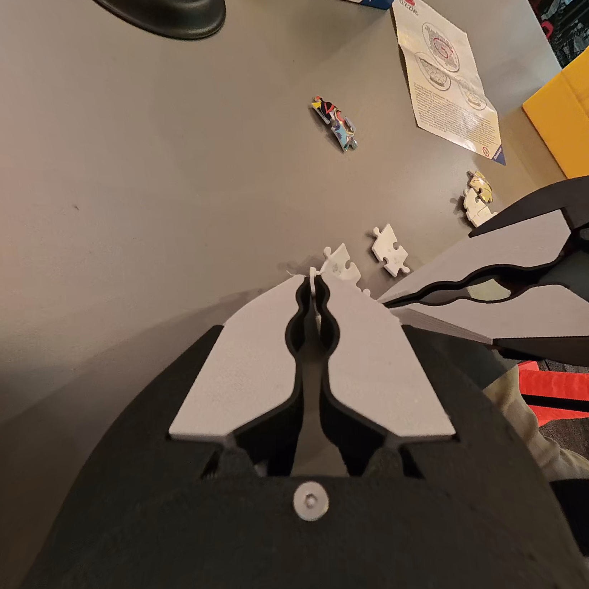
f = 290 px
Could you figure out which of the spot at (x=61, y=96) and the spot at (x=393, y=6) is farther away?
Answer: the spot at (x=393, y=6)
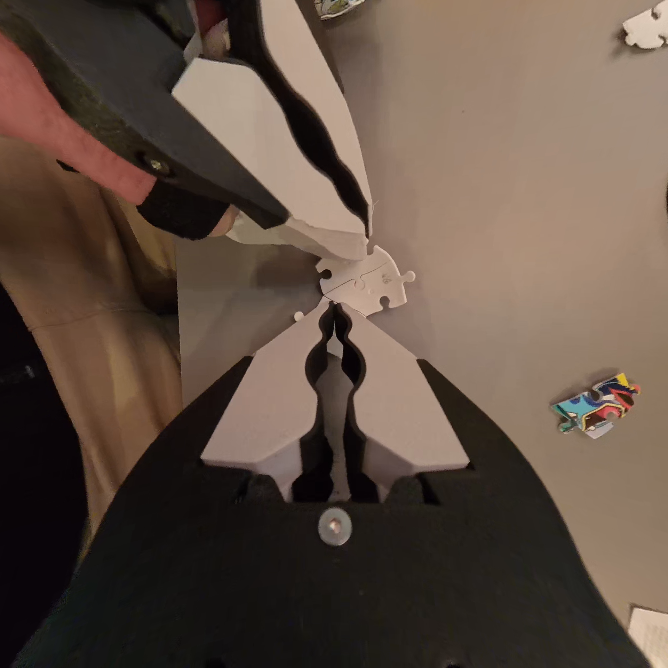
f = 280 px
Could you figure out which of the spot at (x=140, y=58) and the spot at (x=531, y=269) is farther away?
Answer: the spot at (x=531, y=269)
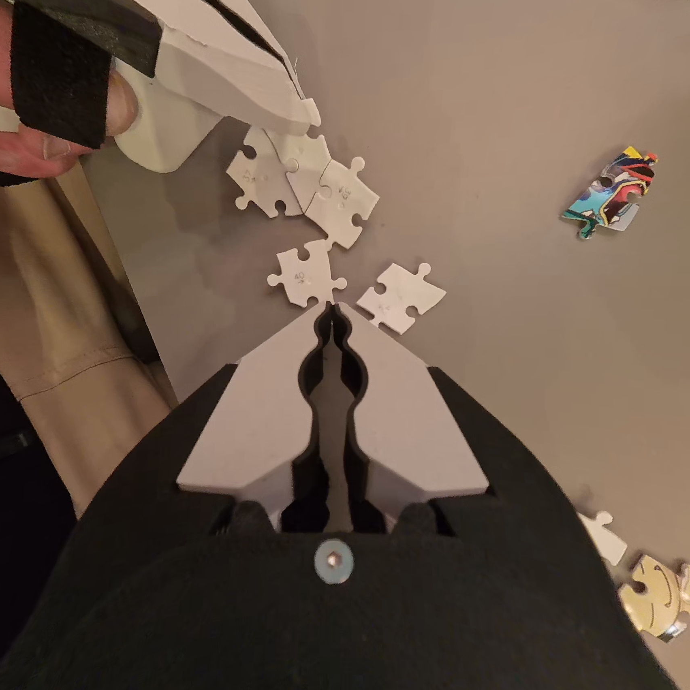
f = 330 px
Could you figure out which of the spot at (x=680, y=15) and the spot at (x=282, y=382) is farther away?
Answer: the spot at (x=680, y=15)
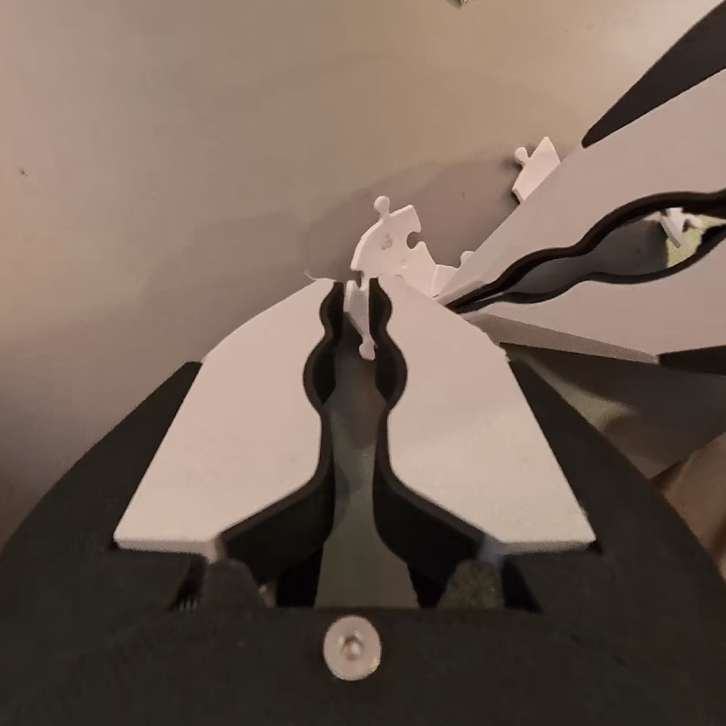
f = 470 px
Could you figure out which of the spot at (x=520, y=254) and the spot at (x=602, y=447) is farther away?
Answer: the spot at (x=520, y=254)
